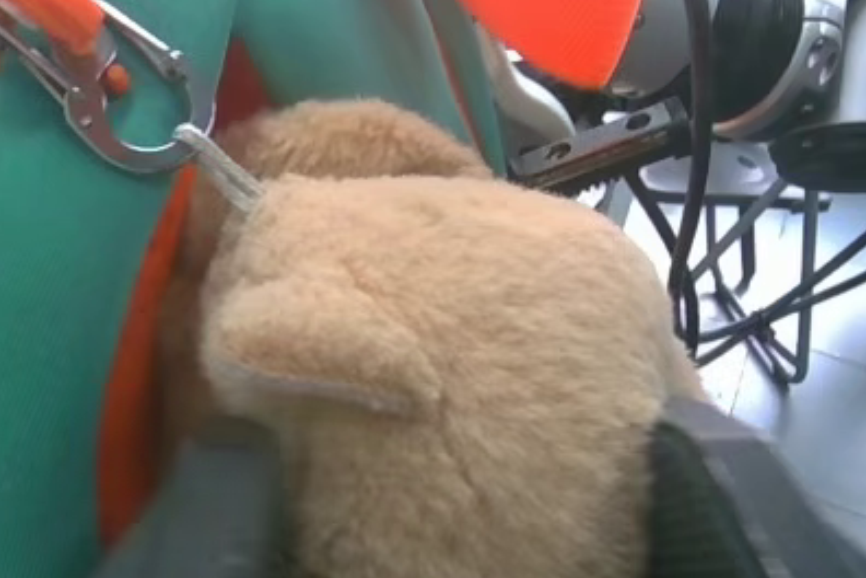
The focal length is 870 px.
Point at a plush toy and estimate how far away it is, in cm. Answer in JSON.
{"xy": [453, 349], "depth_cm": 8.3}
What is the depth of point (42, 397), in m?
0.089
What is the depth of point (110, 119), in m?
0.094
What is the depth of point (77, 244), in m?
0.090
